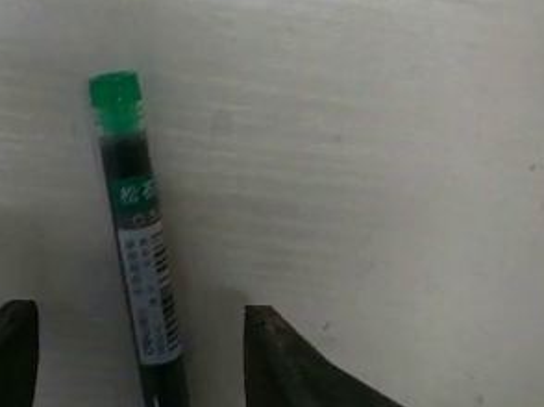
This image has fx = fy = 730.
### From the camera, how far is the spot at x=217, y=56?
5.5 in

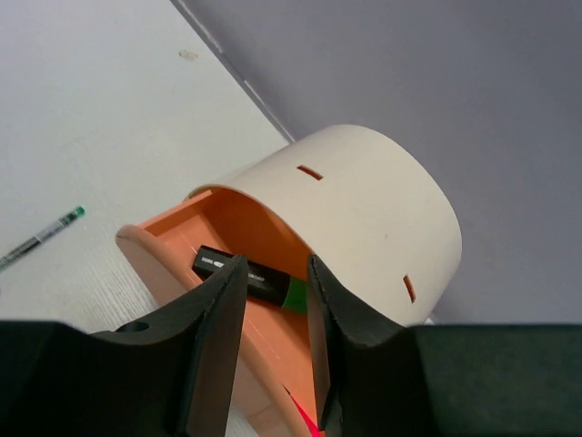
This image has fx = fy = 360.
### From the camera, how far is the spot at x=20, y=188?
16.2 in

